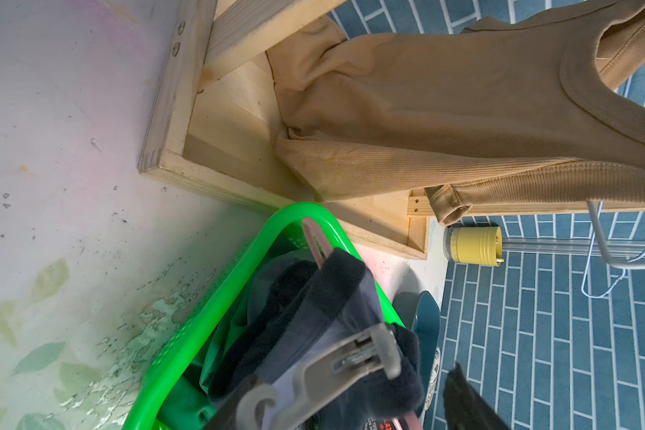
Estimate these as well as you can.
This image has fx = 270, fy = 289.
Query: What forward advance puts the fingertips level with the green basket at x=171, y=357? (in m)
Result: Still 0.069 m.
Query: Compared with the jaws, is the green basket at x=171, y=357 on the left or the right?
Result: Looks like left.
